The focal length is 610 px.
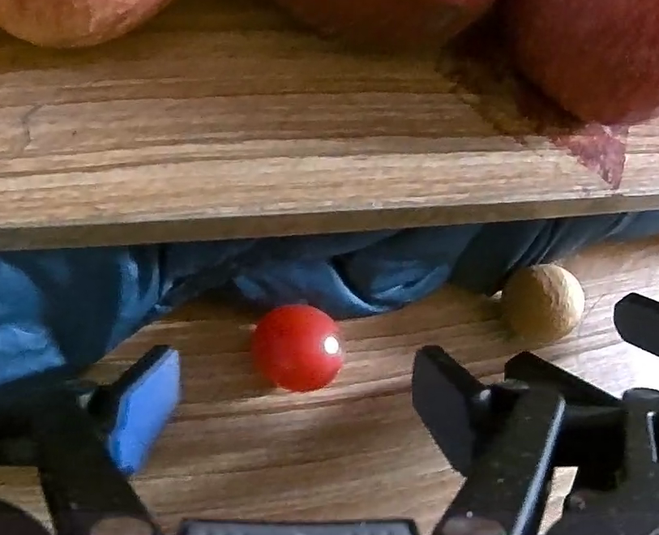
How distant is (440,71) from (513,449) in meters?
0.102

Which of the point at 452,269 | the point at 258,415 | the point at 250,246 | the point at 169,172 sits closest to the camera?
the point at 169,172

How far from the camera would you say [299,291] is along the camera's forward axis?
0.556 ft

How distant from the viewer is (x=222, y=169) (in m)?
0.122

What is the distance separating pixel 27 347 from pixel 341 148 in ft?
0.305

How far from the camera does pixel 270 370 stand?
0.539ft

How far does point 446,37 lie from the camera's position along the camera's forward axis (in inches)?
5.30

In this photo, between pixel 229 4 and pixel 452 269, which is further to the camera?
pixel 452 269

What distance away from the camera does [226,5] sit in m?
0.137

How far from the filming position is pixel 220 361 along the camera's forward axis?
17.3 centimetres

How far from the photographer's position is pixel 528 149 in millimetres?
147

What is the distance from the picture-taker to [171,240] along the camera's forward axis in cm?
12.3

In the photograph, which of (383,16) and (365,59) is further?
(365,59)

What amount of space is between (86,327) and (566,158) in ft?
0.435

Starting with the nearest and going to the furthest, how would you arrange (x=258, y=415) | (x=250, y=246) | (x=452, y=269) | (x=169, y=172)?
1. (x=169, y=172)
2. (x=250, y=246)
3. (x=258, y=415)
4. (x=452, y=269)

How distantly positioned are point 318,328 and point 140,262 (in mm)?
54

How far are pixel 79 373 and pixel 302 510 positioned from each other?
0.242ft

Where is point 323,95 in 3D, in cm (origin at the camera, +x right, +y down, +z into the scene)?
(-0.1, -4.0, 13.5)

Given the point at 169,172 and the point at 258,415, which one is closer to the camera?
the point at 169,172

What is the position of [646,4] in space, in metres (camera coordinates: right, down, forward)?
(0.074, -0.058, 0.114)

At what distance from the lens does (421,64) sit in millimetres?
147

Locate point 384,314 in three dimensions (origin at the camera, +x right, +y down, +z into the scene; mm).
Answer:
(18, 15, 193)

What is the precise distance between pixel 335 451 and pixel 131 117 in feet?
0.358
